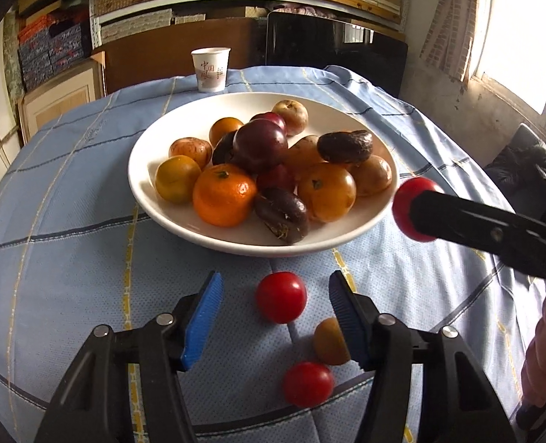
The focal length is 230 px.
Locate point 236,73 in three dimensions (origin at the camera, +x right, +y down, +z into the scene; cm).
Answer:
(-8.4, -33.2, 42.8)

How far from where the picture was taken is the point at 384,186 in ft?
0.535

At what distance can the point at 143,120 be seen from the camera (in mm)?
289

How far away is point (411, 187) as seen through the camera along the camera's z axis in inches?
3.49

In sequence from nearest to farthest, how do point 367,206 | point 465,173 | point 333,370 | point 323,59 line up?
point 333,370
point 367,206
point 465,173
point 323,59

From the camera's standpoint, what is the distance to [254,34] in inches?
34.35

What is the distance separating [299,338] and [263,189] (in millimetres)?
97

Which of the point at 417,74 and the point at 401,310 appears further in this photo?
the point at 417,74

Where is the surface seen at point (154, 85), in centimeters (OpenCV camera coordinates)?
(-26.8, -30.8, 39.5)

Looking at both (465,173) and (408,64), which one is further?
(408,64)

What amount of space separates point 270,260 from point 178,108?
0.692ft

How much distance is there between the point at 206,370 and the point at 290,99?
1.033ft

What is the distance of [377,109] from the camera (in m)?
0.374

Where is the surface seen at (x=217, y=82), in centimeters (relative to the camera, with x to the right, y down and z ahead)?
(-10.5, -25.7, 35.6)

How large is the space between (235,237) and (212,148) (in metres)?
0.106

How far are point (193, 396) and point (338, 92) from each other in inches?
20.63

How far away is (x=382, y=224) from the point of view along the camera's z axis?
18.9 centimetres

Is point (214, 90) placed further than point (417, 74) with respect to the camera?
No

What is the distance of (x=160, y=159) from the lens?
19.9 cm

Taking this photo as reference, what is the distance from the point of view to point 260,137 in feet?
0.454

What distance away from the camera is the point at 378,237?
17.9 centimetres

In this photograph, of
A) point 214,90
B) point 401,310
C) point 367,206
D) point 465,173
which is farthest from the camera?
point 214,90

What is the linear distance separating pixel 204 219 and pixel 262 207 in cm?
4.2
